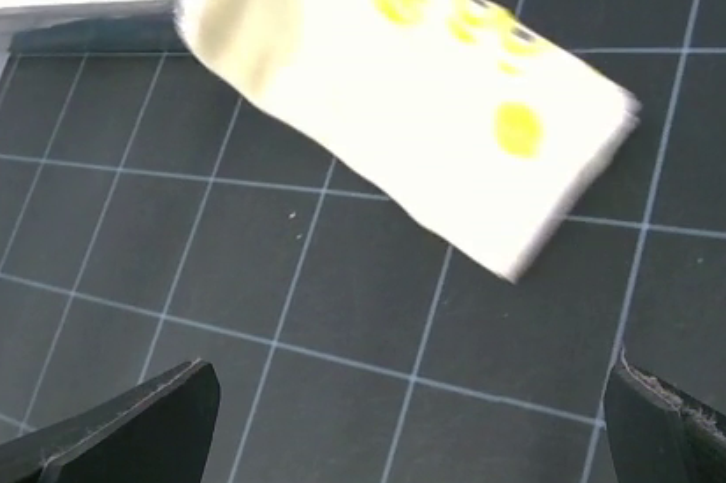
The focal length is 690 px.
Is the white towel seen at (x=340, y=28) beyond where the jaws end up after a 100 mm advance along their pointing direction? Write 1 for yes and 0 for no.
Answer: 1
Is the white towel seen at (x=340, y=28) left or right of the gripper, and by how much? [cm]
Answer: left 4.3
